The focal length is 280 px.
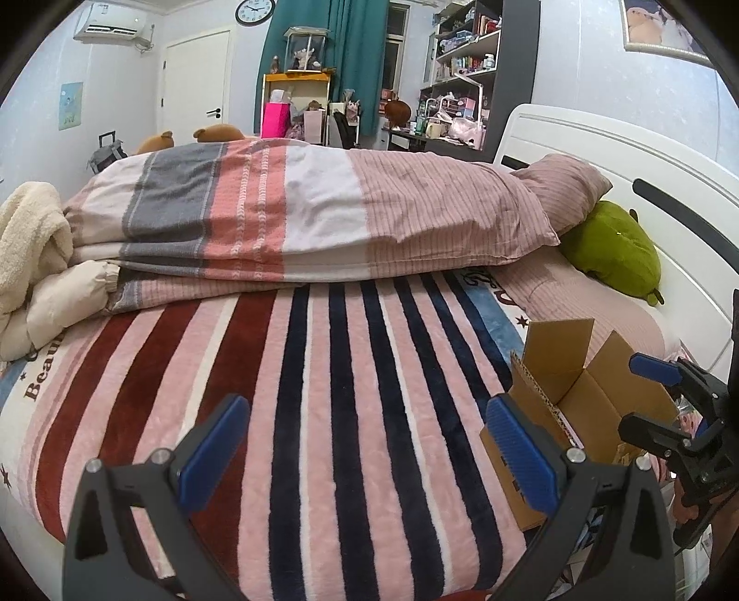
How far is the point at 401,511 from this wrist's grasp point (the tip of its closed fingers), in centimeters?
21.7

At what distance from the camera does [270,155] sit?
56.0 centimetres

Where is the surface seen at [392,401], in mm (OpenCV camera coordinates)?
(34, 121, 368)

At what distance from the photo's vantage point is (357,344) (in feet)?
1.479

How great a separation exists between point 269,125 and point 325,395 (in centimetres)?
254.6

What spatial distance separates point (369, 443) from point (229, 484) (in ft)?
0.568

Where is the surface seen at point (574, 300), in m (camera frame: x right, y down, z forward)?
(0.450, -0.025, 0.497)

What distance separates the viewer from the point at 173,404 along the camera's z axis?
0.988 feet

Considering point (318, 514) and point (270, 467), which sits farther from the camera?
point (270, 467)

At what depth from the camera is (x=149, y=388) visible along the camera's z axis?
309mm

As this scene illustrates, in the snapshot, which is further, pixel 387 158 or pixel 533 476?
pixel 387 158

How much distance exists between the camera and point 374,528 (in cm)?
23.0

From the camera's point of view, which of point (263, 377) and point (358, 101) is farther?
point (358, 101)

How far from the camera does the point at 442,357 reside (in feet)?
1.465

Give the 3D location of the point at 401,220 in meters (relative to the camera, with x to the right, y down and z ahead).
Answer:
(0.066, -0.180, 0.537)

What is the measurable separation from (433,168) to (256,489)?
687 millimetres

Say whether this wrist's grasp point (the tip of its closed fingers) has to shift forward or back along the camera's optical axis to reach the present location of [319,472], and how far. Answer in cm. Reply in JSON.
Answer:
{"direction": "forward", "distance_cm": 14.7}

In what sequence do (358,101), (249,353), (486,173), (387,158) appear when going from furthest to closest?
(358,101) → (387,158) → (486,173) → (249,353)

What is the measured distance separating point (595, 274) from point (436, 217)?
48.5cm

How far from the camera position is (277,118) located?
6.461 feet

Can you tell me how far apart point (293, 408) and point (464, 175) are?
0.584 meters

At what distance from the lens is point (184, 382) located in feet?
1.096

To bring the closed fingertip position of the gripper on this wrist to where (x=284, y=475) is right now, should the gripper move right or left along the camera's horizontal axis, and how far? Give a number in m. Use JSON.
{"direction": "left", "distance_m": 0.091}

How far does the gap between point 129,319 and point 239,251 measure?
0.264 metres

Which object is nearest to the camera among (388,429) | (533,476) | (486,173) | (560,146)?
(533,476)

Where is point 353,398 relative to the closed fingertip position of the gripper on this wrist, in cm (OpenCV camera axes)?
(-1.9, 8.0, 23.4)

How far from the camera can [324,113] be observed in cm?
209.4
